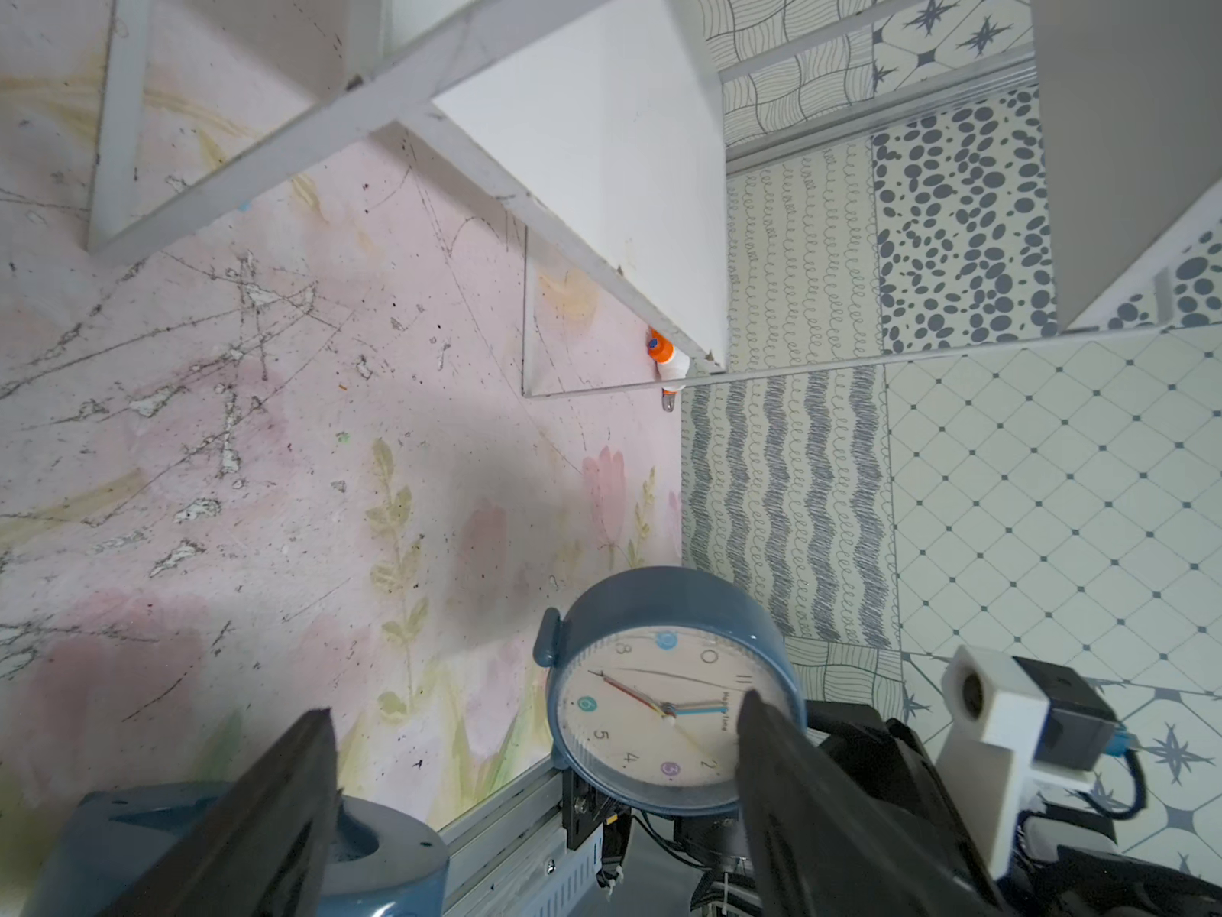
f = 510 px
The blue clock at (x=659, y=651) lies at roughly 241 millimetres from the camera.
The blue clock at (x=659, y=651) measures 125 millimetres across.
